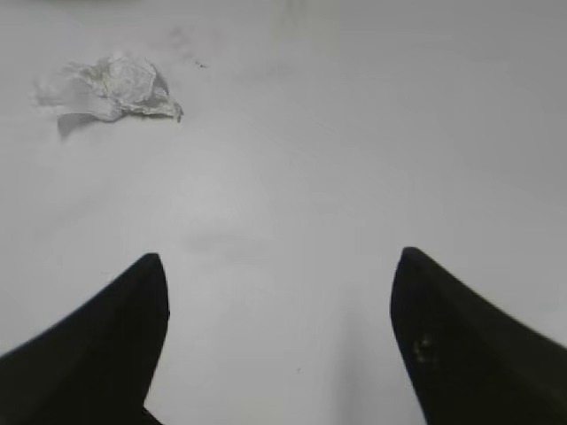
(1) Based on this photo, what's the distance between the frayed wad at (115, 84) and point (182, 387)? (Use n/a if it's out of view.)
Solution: About 24.0 centimeters.
